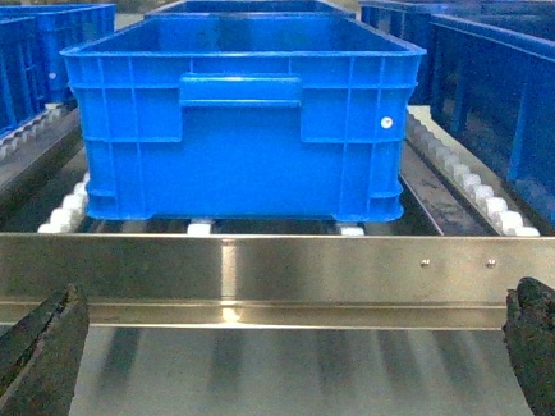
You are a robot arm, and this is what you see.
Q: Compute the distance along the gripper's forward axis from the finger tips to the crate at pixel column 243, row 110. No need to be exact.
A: approx. 36cm
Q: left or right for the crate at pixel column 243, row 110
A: left
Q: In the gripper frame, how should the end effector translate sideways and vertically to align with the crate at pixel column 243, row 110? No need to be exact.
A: 2cm to the left / 9cm down
